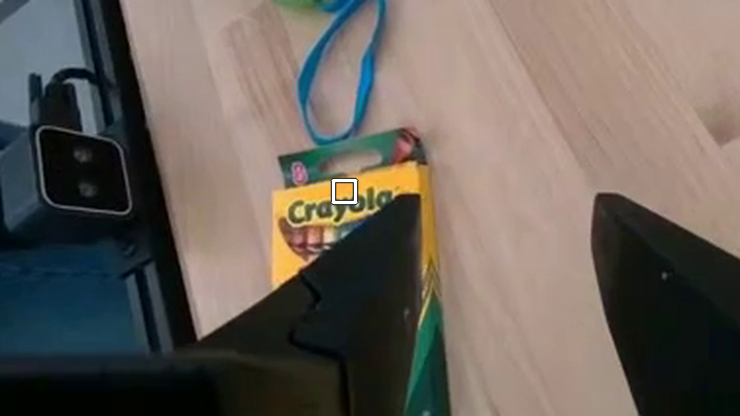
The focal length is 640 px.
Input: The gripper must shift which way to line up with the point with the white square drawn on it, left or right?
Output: left
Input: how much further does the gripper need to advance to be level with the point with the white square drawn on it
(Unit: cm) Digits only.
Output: 14.3
